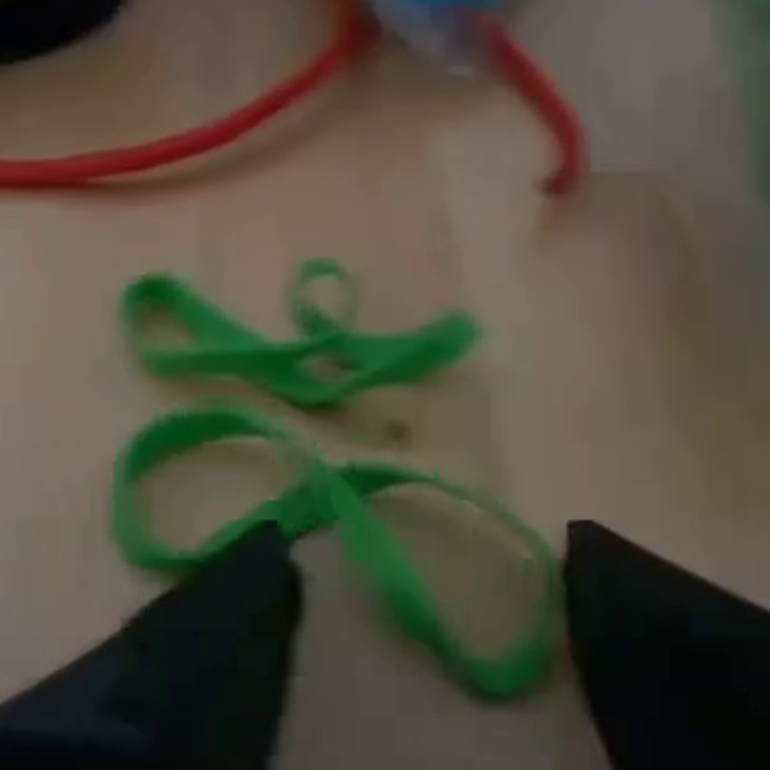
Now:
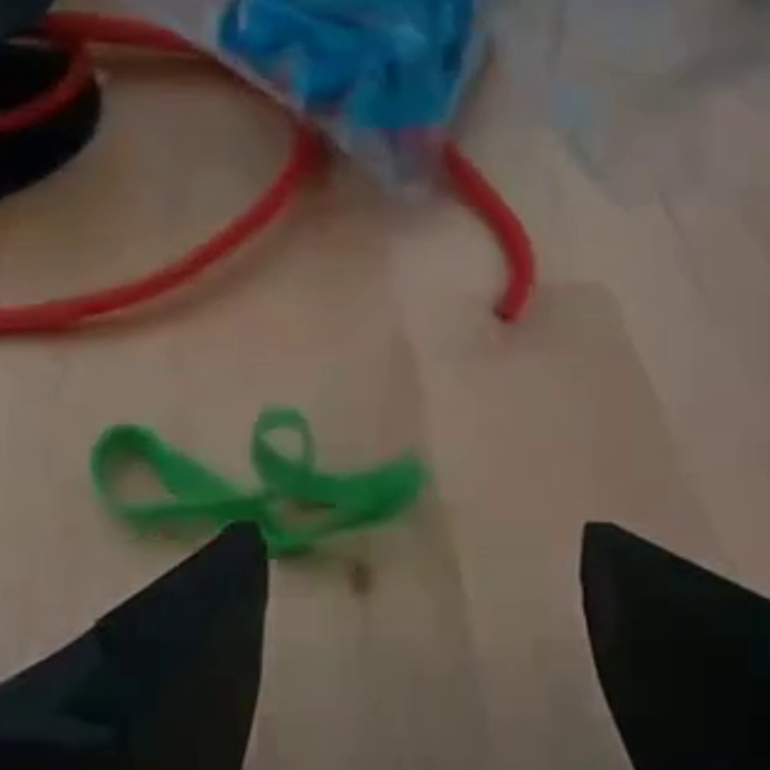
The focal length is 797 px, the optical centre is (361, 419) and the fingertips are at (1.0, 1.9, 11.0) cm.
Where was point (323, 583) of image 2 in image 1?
[359, 435]
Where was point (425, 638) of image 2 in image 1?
[465, 493]
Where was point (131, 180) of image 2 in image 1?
[165, 47]
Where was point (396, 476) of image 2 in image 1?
[438, 339]
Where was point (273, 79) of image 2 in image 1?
out of view
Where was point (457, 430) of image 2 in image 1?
[503, 296]
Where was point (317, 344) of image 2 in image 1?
[358, 208]
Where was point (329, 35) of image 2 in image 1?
out of view
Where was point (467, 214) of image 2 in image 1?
[516, 95]
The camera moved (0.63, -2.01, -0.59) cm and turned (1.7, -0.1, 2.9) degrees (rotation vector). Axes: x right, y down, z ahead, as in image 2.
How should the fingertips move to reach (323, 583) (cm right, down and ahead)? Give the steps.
Same point in image 1: (359, 435)
Lens distortion: small
Without the rotation = (359, 435) rotated by (-1.7, 0.1, -2.9) degrees = (362, 459)
Disparity in y = 459 - 583 = -124 px
Pixels from centre = 459 - 419 = 40 px
Depth = (focal length · move down - pixels from centre · move ahead) / disparity = (797 · (-2.01) - 40 · (-0.59)) / (-124) = (-1601.97 - (-23.6)) / (-124) = -1578.37 / (-124) = 12.7 cm
Right of the camera = (x - centre x) · depth / focal length = (323 - 361) · 12.7 / 797 = -0.6 cm
Down from the camera = (y - centre y) · depth / focal length = (583 - 419) · 12.7 / 797 = 2.6 cm
Offset = (right, down, depth) - fingertips = (-0.6, 2.6, 12.7) - (1.0, 1.9, 11.0) = (-1.6, 0.7, 1.7) cm
Between the fingers? maybe
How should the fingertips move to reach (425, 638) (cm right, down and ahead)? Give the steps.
Same point in image 1: (465, 493)
Lens distortion: small
Without the rotation = (465, 493) rotated by (-1.7, 0.1, -2.9) degrees = (471, 512)
Disparity in y = 512 - 638 = -126 px
Pixels from centre = 512 - 419 = 93 px
Depth = (focal length · move down - pixels from centre · move ahead) / disparity = (797 · (-2.01) - 93 · (-0.59)) / (-126) = (-1601.97 - (-54.87)) / (-126) = -1547.1 / (-126) = 12.3 cm
Right of the camera = (x - centre x) · depth / focal length = (425 - 361) · 12.3 / 797 = 1.0 cm
Down from the camera = (y - centre y) · depth / focal length = (638 - 419) · 12.3 / 797 = 3.4 cm
Offset = (right, down, depth) - fingertips = (1.0, 3.4, 12.3) - (1.0, 1.9, 11.0) = (0.0, 1.5, 1.3) cm
Between the fingers? no
